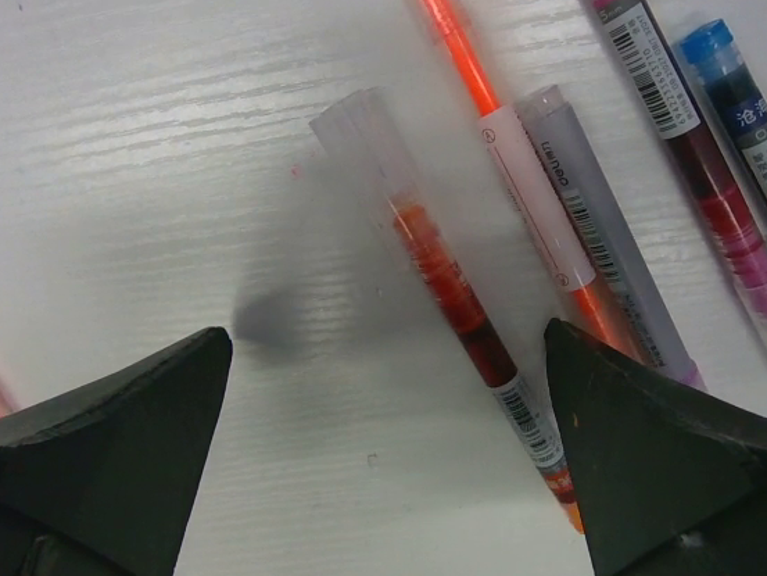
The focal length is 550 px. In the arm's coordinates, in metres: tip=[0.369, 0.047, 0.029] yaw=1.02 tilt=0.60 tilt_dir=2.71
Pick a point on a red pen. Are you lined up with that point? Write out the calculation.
Red pen: pixel (444, 283)
Spot straight below the gripper: (385, 335)
Error right in the image ≈ 0.016 m
Error up in the image ≈ 0.017 m
Image right, in the arm's axes = (cos(yaw), sin(yaw)) = (cos(1.02), sin(1.02)) = (0.523, 0.852)
Image up, in the arm's axes = (-sin(yaw), cos(yaw)) = (-0.852, 0.523)
Move = error right · image right + error up · image up = 0.016 · (0.523, 0.852) + 0.017 · (-0.852, 0.523) = (-0.006, 0.023) m
Goal = tip + move = (0.369, 0.047) + (-0.006, 0.023) = (0.363, 0.070) m
Distance to move = √((-0.006)² + 0.023²) = 0.024 m
Lined up (within 0.02 m)? 0.024 ≥ 0.02, so no
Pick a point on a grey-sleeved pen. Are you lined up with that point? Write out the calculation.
Grey-sleeved pen: pixel (610, 256)
Spot straight below the gripper: (385, 335)
Error right in the image ≈ 0.057 m
Error up in the image ≈ 0.024 m
Image right, in the arm's axes = (cos(yaw), sin(yaw)) = (cos(1.02), sin(1.02)) = (0.523, 0.852)
Image up, in the arm's axes = (-sin(yaw), cos(yaw)) = (-0.852, 0.523)
Move = error right · image right + error up · image up = 0.057 · (0.523, 0.852) + 0.024 · (-0.852, 0.523) = (0.009, 0.061) m
Goal = tip + move = (0.369, 0.047) + (0.009, 0.061) = (0.378, 0.108) m
Distance to move = √(0.009² + 0.061²) = 0.062 m
Lined up (within 0.02 m)? 0.062 ≥ 0.02, so no
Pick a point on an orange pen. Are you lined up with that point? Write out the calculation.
Orange pen: pixel (493, 96)
Spot straight below the gripper: (385, 335)
Error right in the image ≈ 0.028 m
Error up in the image ≈ 0.062 m
Image right, in the arm's axes = (cos(yaw), sin(yaw)) = (cos(1.02), sin(1.02)) = (0.523, 0.852)
Image up, in the arm's axes = (-sin(yaw), cos(yaw)) = (-0.852, 0.523)
Move = error right · image right + error up · image up = 0.028 · (0.523, 0.852) + 0.062 · (-0.852, 0.523) = (-0.038, 0.056) m
Goal = tip + move = (0.369, 0.047) + (-0.038, 0.056) = (0.331, 0.103) m
Distance to move = √((-0.038)² + 0.056²) = 0.068 m
Lined up (within 0.02 m)? 0.068 ≥ 0.02, so no
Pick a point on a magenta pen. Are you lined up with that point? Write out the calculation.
Magenta pen: pixel (673, 111)
Spot straight below the gripper: (385, 335)
Error right in the image ≈ 0.066 m
Error up in the image ≈ 0.058 m
Image right, in the arm's axes = (cos(yaw), sin(yaw)) = (cos(1.02), sin(1.02)) = (0.523, 0.852)
Image up, in the arm's axes = (-sin(yaw), cos(yaw)) = (-0.852, 0.523)
Move = error right · image right + error up · image up = 0.066 · (0.523, 0.852) + 0.058 · (-0.852, 0.523) = (-0.015, 0.087) m
Goal = tip + move = (0.369, 0.047) + (-0.015, 0.087) = (0.354, 0.134) m
Distance to move = √((-0.015)² + 0.087²) = 0.088 m
Lined up (within 0.02 m)? 0.088 ≥ 0.02, so no
